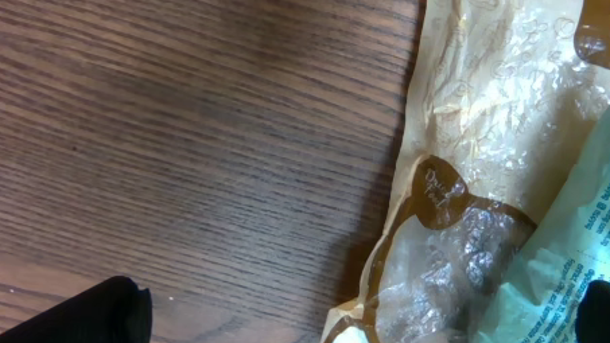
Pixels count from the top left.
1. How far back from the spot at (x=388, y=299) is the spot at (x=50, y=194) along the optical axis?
About 0.028 meters.
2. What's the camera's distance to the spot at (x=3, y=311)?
About 0.209 meters.
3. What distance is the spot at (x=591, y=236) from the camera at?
About 0.095 meters.
